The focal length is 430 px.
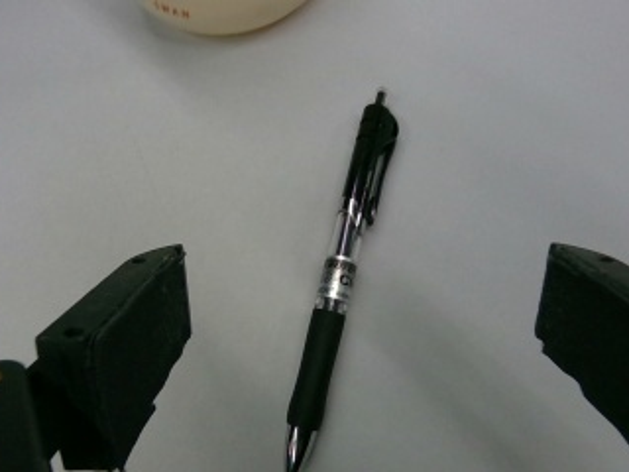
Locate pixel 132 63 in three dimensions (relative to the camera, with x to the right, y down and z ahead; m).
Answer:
(-0.086, -0.082, 0.204)

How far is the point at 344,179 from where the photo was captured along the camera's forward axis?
0.173 meters

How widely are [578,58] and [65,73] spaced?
9.28 inches

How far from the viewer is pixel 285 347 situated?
15.2 centimetres

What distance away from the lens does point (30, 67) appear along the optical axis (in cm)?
21.0

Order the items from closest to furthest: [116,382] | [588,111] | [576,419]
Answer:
[116,382] → [576,419] → [588,111]

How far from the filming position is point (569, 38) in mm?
187

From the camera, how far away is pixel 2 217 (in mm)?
181

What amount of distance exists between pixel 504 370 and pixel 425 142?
0.092m

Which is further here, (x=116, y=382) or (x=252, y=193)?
(x=252, y=193)

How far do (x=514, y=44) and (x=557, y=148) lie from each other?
0.055 meters

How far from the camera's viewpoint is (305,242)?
0.541 feet

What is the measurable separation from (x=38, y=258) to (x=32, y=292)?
0.014 metres

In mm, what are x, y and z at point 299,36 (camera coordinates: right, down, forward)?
(-7, -94, 201)

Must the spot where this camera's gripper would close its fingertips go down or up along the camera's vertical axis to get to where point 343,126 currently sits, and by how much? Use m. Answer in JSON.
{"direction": "up", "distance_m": 0.053}

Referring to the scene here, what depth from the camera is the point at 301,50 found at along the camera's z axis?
198 mm

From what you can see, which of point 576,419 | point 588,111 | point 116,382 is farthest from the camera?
point 588,111

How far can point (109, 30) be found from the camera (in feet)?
0.701

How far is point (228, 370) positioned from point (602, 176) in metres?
0.159

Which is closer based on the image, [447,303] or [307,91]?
[447,303]

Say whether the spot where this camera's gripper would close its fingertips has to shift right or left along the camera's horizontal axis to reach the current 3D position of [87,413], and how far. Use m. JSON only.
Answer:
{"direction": "left", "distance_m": 0.045}

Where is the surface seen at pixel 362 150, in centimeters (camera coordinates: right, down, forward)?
(1.9, -3.3, 16.6)

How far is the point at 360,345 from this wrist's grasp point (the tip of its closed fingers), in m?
0.049

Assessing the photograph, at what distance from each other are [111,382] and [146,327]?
0.51 inches

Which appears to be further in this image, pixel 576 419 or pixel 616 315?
pixel 576 419

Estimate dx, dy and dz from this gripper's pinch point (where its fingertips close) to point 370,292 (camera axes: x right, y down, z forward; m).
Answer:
(0.009, 0.014, 0.044)

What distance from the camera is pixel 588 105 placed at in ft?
0.572
